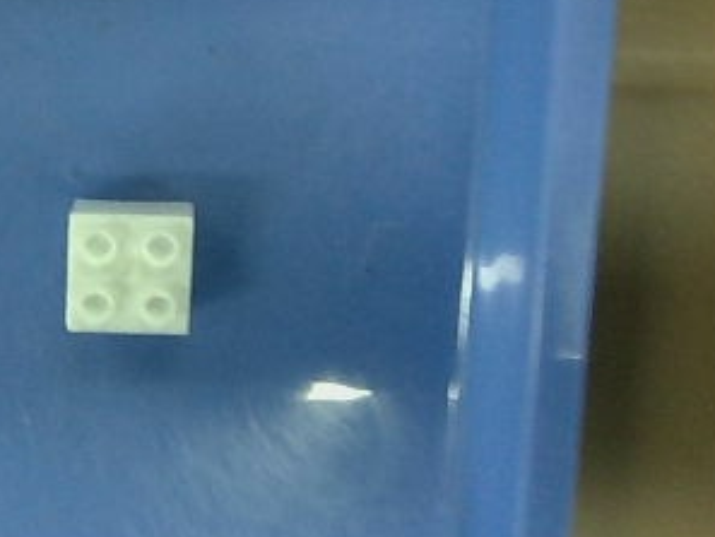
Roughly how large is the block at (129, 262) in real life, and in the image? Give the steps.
Real size ~ 3.5 cm
Edges: (127, 334), (132, 204)
Size in the image = sqrt((132 - 127)**2 + (334 - 204)**2) = 130 px
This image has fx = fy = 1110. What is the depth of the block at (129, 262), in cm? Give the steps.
Distance = focal length * real size / size in the image = 1110 * 3.5 / 130 = 29.9 cm
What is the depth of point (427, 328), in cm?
31.6
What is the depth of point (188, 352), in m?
0.31
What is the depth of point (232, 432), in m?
0.32
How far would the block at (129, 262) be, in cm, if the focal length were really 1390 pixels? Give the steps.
Distance = focal length * real size / size in the image = 1390 * 3.5 / 130 = 37.4 cm
